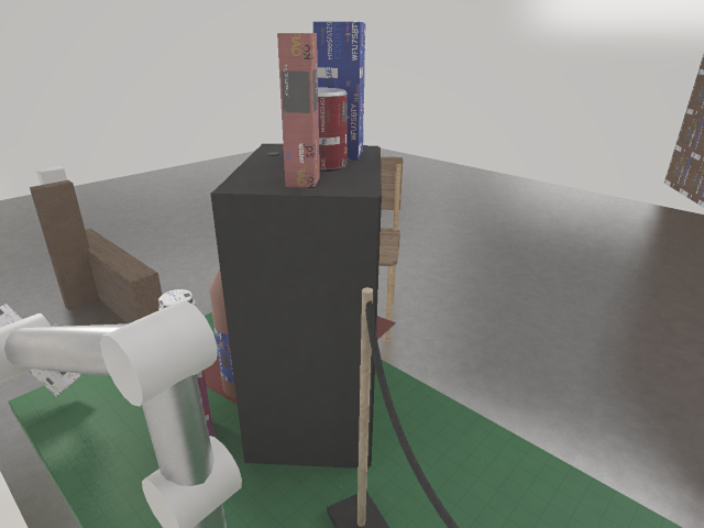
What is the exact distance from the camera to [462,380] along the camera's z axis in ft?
7.097

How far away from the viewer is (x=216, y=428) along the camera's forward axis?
881 millimetres

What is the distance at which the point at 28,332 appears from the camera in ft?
2.150

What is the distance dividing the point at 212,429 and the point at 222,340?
15.9 centimetres

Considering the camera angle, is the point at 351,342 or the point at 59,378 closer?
the point at 351,342

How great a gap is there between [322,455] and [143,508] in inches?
11.23

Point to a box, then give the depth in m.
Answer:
(299, 108), 0.581 m

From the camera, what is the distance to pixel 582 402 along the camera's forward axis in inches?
80.37

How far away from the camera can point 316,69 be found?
596mm

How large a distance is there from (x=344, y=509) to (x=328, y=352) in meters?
0.243

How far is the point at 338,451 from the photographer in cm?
78.7

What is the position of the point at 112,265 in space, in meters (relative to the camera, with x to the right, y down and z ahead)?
(-1.239, 0.009, 2.458)

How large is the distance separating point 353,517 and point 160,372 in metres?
0.420

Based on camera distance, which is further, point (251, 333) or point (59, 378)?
point (59, 378)

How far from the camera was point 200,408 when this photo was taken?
0.514m

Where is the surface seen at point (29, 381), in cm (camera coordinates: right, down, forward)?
(-144.8, 52.5, 212.9)

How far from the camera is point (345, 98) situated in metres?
0.673
